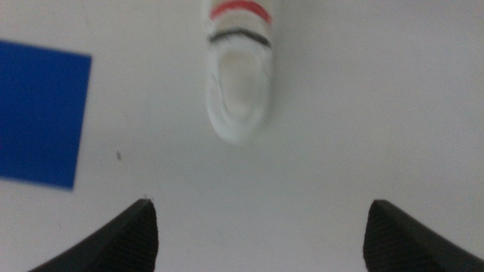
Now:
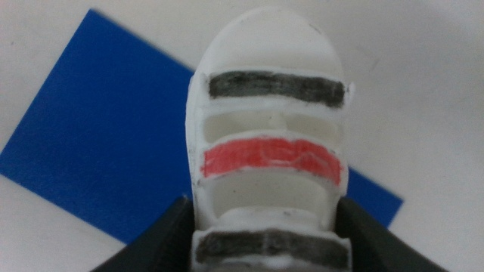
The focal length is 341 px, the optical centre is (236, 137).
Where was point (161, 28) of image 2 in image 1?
out of view
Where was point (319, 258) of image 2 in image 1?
on the gripper
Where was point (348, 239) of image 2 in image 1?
on the gripper
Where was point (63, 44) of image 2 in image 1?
out of view
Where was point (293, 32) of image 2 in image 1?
out of view
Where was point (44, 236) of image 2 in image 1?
out of view
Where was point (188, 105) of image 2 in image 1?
out of view
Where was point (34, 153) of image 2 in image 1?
out of view
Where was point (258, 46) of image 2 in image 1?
out of view
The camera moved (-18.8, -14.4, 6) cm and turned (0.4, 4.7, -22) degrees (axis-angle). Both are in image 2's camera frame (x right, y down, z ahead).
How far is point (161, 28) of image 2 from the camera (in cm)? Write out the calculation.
In image 1: out of view, so can't triangulate
Estimated depth ≈ 18.1 cm
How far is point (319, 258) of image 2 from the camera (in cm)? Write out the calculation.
In image 1: it moves with the camera, so can't triangulate
Estimated depth ≈ 8.1 cm
